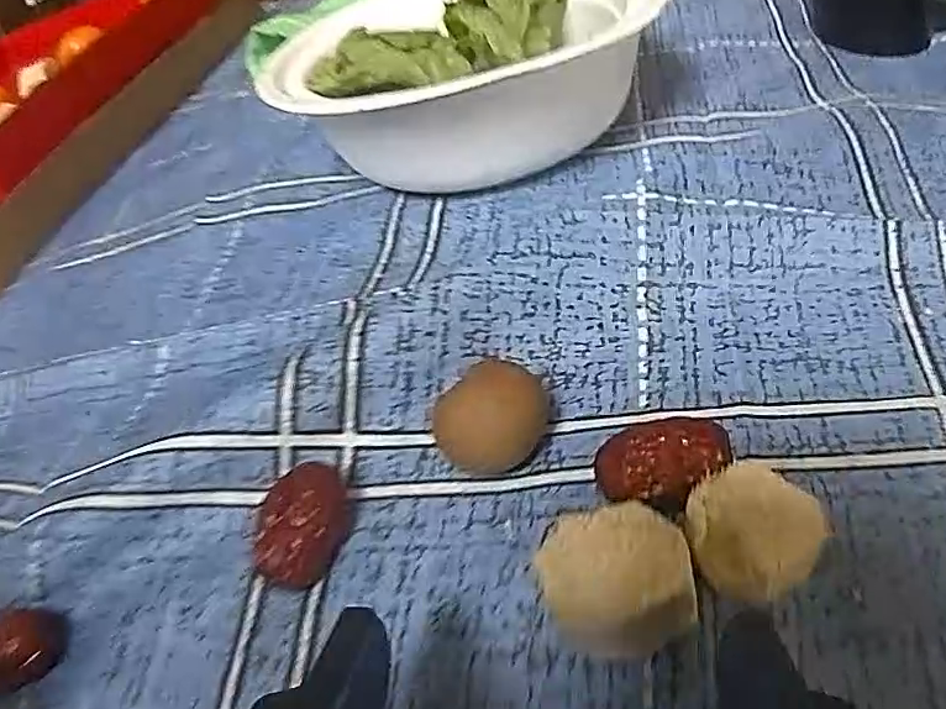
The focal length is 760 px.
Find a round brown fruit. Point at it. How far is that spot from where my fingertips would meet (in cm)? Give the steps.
Where the fingertips would meet: pixel (556, 657), depth ≈ 12.9 cm
Round brown fruit: pixel (490, 416), depth ≈ 16.3 cm
Ahead = object depth - fingertip depth = 16.3 - 12.9 = 3.4 cm
Right of the fingertips ≈ -1.4 cm
Down from the fingertips ≈ -4.3 cm
Total distance = √(ahead² + right² + down²) = √(3.4² + (-1.4)² + (-4.3)²) = 5.7 cm
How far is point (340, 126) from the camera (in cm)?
22.3
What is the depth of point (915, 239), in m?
0.19
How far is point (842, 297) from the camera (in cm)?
18.7
